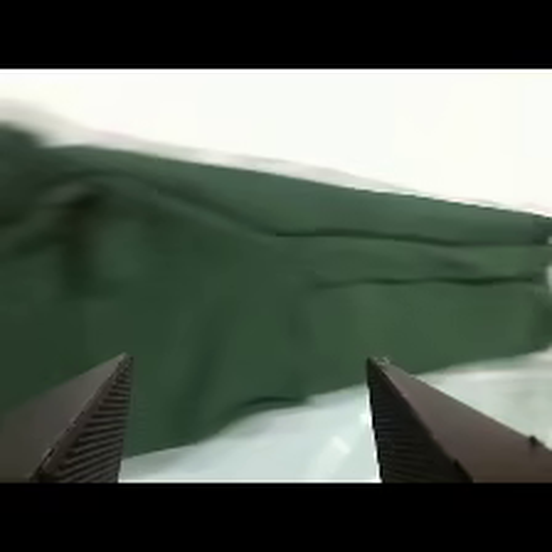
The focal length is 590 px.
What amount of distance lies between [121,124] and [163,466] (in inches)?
8.36

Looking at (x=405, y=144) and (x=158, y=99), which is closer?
(x=158, y=99)

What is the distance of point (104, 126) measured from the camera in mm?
350

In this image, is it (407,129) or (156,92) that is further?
(407,129)

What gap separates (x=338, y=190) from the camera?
0.451 meters

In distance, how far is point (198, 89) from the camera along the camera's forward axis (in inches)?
15.33

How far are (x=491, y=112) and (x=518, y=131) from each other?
0.058 m

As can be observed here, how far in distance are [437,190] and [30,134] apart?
376mm

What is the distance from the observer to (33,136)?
32.3 cm

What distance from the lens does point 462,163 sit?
1.909 feet

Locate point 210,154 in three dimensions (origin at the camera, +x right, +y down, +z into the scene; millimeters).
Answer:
(-31, -88, 398)

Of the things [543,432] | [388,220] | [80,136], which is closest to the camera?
[80,136]

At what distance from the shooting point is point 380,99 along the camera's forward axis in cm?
50.2

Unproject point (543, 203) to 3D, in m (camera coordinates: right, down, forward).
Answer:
(0.331, -0.095, 0.685)

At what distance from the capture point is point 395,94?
513mm

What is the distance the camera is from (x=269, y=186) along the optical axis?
0.406 m

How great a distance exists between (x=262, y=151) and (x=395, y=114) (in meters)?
0.156

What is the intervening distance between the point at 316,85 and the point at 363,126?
0.197 ft

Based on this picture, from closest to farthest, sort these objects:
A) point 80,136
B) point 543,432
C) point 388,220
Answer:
point 80,136 → point 388,220 → point 543,432

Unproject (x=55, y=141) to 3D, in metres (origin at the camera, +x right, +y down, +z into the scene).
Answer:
(-0.113, -0.080, 0.330)

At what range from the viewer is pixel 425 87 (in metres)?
0.539

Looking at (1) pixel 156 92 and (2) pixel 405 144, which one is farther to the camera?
(2) pixel 405 144

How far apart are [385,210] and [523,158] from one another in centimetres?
27.2
